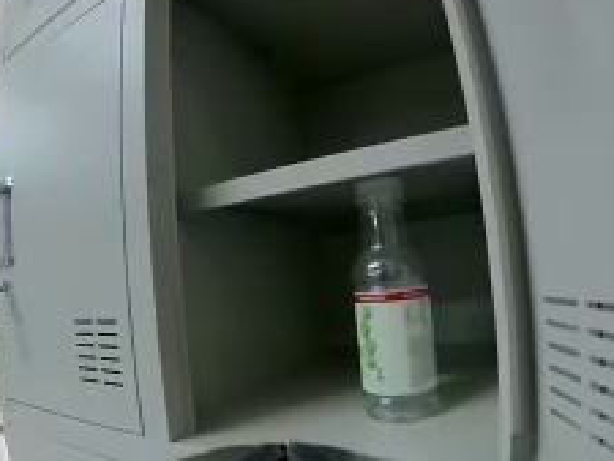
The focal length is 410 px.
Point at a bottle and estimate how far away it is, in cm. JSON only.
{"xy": [394, 304], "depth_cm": 30.8}
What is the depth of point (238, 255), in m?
0.449
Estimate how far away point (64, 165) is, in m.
0.376
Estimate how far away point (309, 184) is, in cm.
30.8
